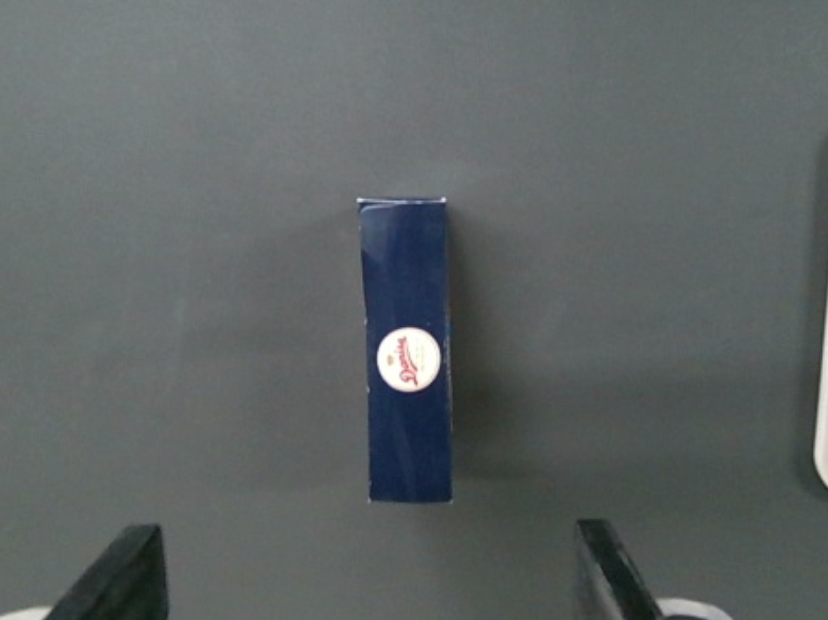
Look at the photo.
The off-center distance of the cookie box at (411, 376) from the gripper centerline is 1.1 centimeters right.
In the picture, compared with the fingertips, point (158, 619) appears lower.
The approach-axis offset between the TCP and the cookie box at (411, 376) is 19.2 centimeters.
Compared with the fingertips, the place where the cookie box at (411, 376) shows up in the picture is higher.
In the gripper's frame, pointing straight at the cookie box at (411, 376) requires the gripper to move down.
